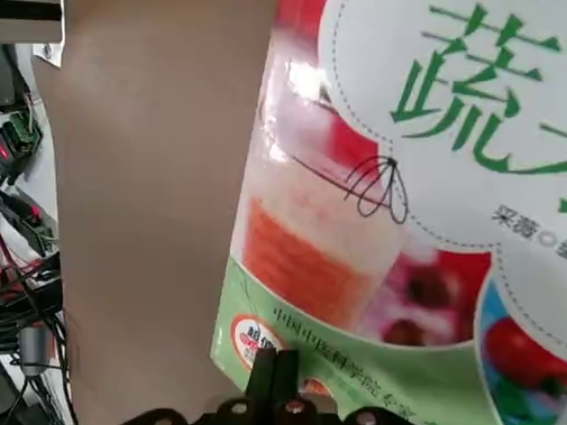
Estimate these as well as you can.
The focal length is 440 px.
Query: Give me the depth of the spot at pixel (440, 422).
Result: It's 12.2 cm away.
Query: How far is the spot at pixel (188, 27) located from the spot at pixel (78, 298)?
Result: It's about 28.9 cm.
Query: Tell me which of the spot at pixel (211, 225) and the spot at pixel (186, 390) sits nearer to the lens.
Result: The spot at pixel (211, 225), I think.
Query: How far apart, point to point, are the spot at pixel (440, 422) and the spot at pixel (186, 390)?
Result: Looks like 24.5 cm.
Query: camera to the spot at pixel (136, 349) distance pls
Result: The spot at pixel (136, 349) sits about 35.7 cm away.
